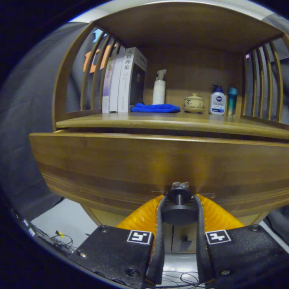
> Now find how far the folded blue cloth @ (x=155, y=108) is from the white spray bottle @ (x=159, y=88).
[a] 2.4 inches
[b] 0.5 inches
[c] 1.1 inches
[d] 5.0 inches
d
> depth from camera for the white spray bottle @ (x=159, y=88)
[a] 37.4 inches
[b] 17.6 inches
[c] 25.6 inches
b
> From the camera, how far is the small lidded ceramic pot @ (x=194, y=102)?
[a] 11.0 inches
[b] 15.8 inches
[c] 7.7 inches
b
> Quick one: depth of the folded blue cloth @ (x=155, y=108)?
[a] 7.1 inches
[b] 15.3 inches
b
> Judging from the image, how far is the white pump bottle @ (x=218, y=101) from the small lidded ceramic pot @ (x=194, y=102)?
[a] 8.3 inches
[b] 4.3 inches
b
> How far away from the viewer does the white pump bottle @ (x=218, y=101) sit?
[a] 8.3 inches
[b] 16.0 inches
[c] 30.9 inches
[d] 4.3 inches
b
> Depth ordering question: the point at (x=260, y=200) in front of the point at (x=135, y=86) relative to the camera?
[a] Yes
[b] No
a
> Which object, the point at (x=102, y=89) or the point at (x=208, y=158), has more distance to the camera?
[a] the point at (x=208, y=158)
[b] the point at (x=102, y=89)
b
